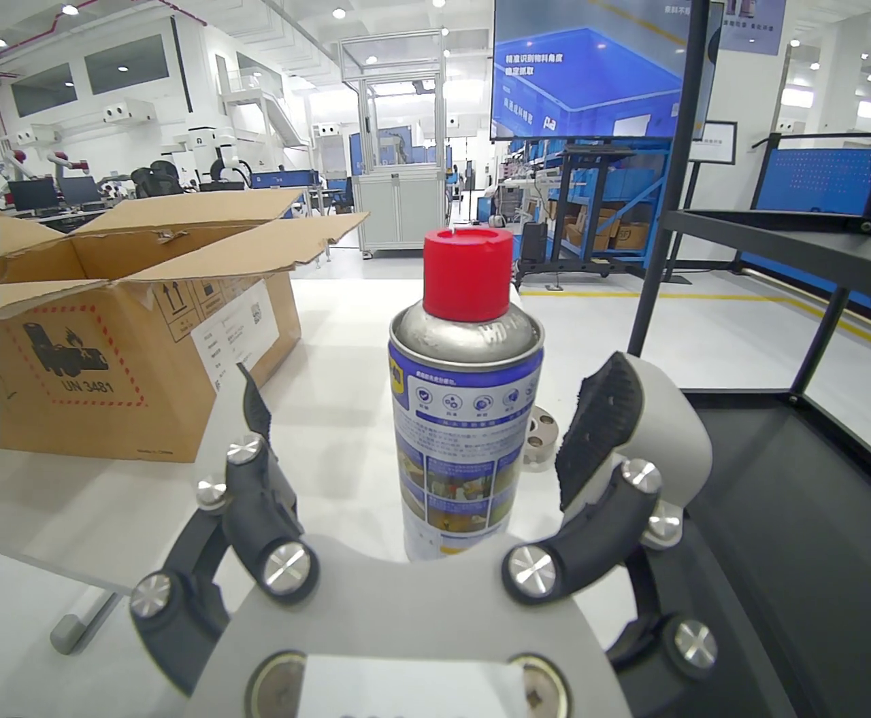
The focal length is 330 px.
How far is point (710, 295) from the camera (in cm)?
234.4
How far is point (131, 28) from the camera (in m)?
4.012
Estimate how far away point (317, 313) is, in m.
0.545
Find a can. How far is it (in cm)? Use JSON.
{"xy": [466, 400], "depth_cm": 11.5}
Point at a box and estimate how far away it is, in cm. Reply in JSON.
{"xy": [137, 340], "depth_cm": 21.5}
